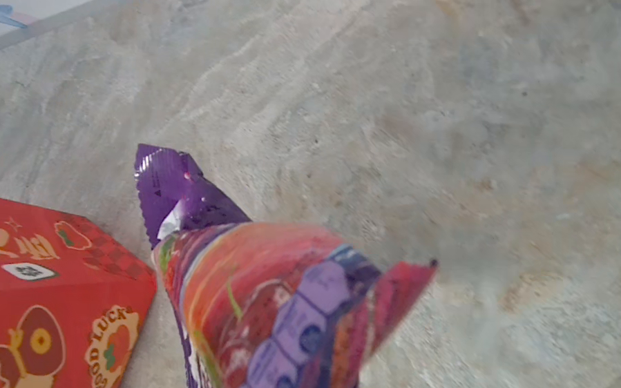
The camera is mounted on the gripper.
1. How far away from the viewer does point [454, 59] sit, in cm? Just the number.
32.1
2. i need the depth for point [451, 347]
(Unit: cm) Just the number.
27.6
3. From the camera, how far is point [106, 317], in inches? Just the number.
12.7
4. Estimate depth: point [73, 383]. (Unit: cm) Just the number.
29.3
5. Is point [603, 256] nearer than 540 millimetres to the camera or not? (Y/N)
Y
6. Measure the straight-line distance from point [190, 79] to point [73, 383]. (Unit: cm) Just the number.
25.4
